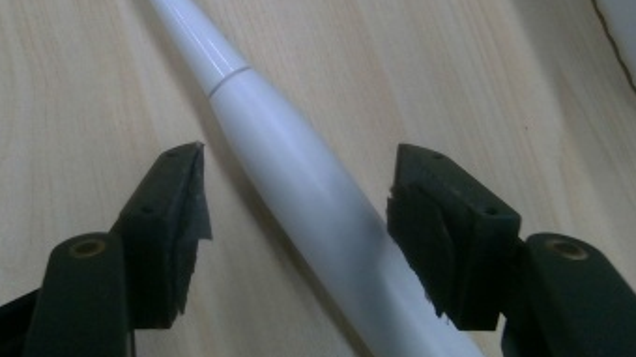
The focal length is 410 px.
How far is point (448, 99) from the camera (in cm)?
14.5
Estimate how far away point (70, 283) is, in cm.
5.6
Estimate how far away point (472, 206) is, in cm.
6.9
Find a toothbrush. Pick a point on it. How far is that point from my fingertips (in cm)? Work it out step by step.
Where the fingertips would meet: pixel (293, 169), depth ~ 11.2 cm
Toothbrush: pixel (309, 191), depth ~ 11.4 cm
Forward = object depth - fingertip depth = 11.4 - 11.2 = 0.2 cm
Right of the fingertips ~ 0.5 cm
Down from the fingertips ~ 0.6 cm
Distance = sqrt(forward**2 + right**2 + down**2) = sqrt(0.2**2 + 0.5**2 + 0.6**2) = 0.8 cm
